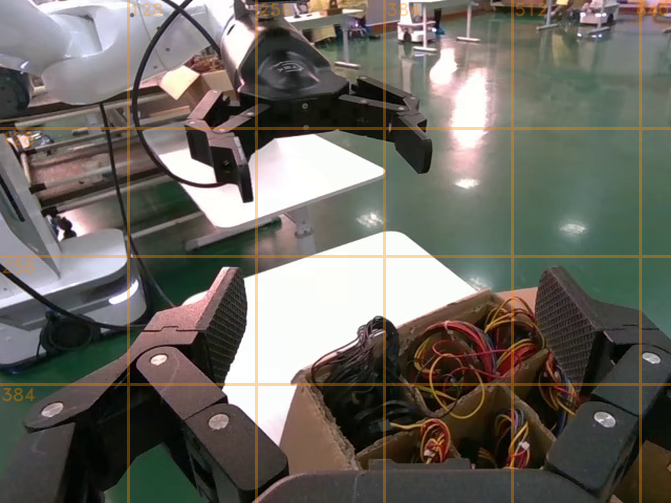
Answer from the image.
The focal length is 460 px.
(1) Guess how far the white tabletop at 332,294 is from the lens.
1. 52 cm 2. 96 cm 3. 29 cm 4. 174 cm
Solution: 2
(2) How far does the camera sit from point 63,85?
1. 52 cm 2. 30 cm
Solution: 1
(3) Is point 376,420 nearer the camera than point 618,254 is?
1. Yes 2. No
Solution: 1
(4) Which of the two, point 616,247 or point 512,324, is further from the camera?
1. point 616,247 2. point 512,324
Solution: 1
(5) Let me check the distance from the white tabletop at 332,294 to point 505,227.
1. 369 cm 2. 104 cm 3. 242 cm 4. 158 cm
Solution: 4
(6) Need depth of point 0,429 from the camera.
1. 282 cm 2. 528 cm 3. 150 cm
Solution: 3
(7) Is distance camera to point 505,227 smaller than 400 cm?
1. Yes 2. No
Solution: 1
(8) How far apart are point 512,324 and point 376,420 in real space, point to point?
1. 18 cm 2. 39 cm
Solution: 1
